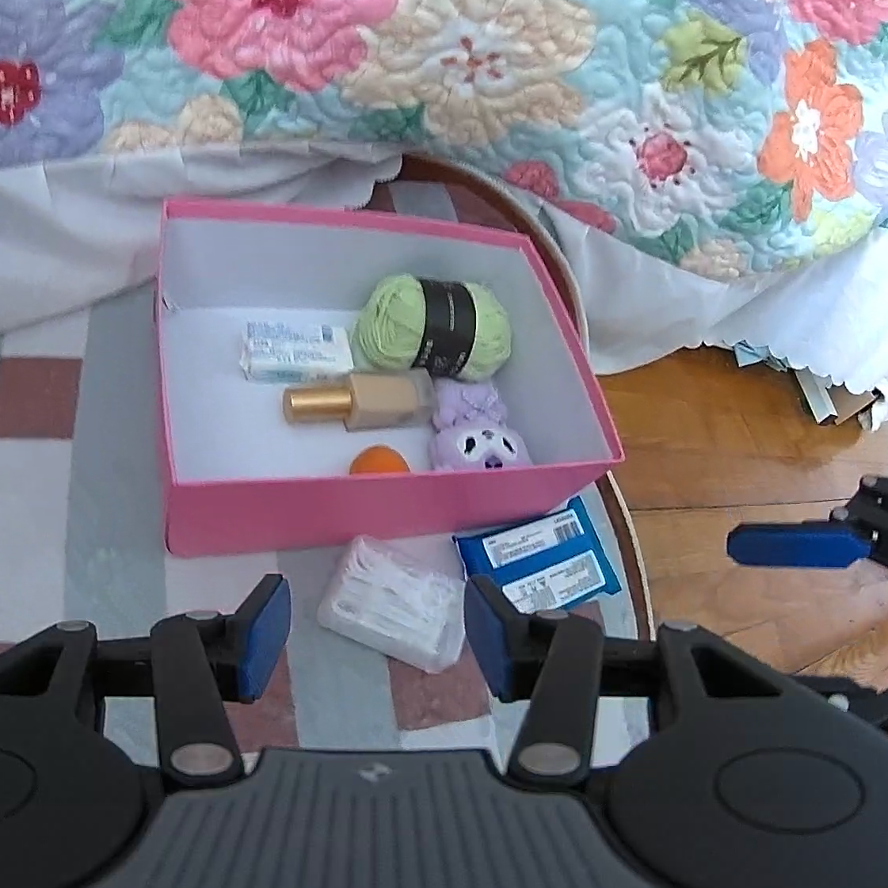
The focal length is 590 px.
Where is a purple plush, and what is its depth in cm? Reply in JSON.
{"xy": [468, 445], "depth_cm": 42.9}
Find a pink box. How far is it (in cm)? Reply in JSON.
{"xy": [253, 481], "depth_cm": 27.1}
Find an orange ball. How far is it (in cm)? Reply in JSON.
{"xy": [385, 456], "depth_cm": 39.8}
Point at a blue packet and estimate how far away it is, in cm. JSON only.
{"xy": [552, 560], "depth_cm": 42.0}
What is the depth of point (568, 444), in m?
0.419
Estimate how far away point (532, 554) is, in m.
0.418
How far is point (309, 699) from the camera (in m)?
0.335
